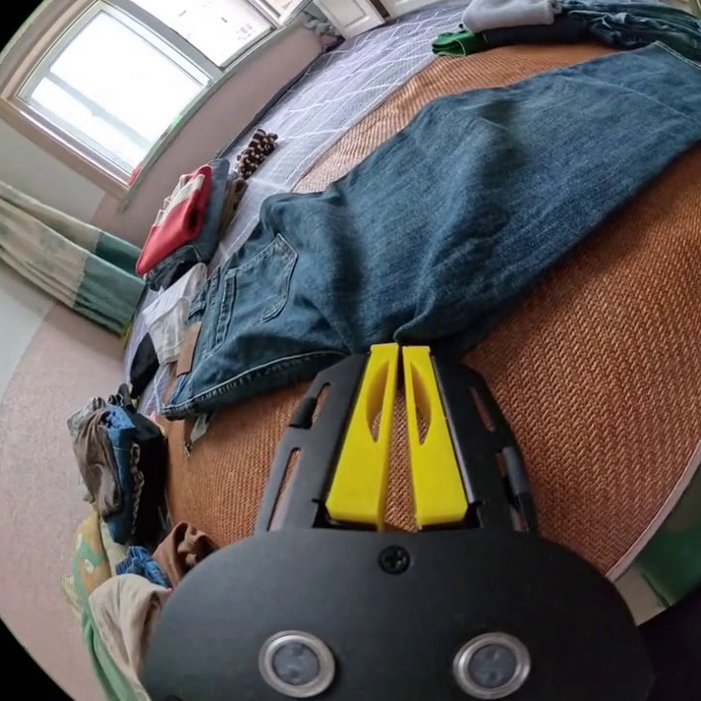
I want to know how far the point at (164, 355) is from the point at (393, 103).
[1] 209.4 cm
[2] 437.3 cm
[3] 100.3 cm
3

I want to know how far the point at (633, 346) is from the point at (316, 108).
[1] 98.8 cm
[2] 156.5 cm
2

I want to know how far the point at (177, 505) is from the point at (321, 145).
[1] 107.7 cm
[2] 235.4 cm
1

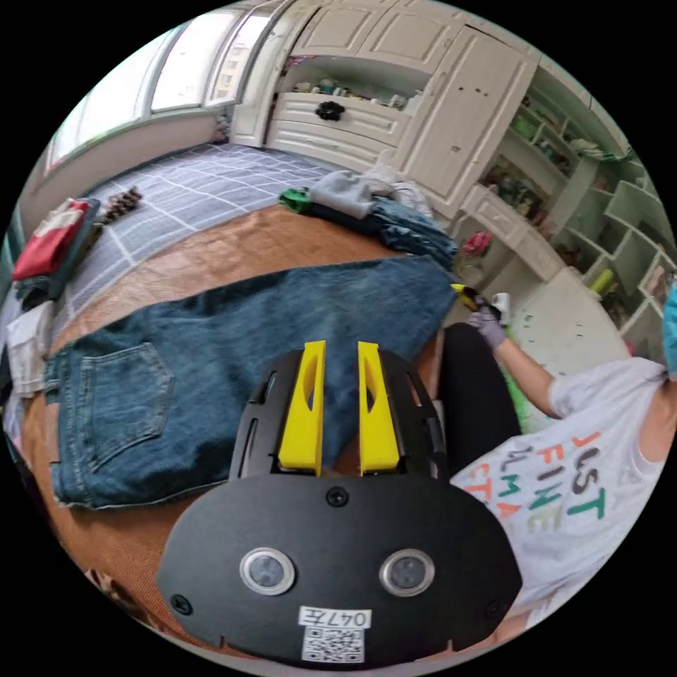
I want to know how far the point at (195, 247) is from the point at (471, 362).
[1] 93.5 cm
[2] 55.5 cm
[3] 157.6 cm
1

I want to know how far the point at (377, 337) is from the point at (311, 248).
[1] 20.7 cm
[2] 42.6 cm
2

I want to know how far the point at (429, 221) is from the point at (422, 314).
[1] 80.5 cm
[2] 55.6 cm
1

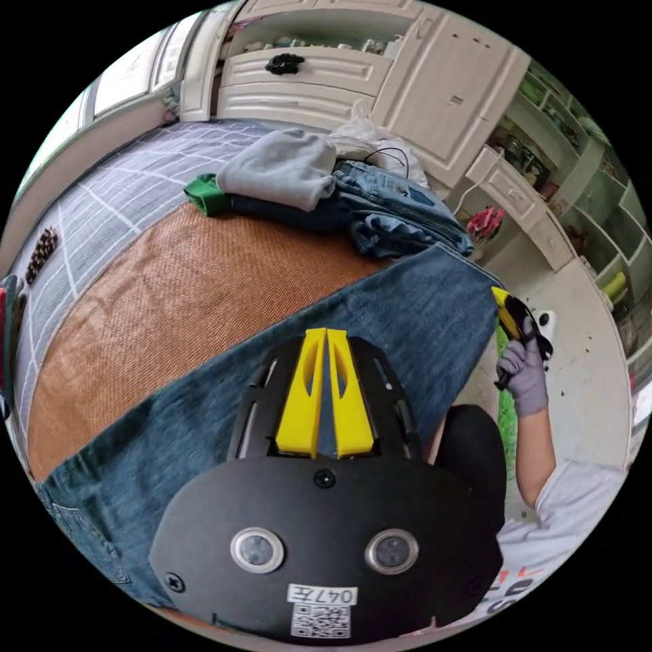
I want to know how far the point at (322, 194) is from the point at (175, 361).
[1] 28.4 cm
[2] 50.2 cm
2

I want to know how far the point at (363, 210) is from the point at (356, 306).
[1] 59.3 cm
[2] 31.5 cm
2

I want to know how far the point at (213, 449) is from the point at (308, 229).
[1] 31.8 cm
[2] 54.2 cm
2

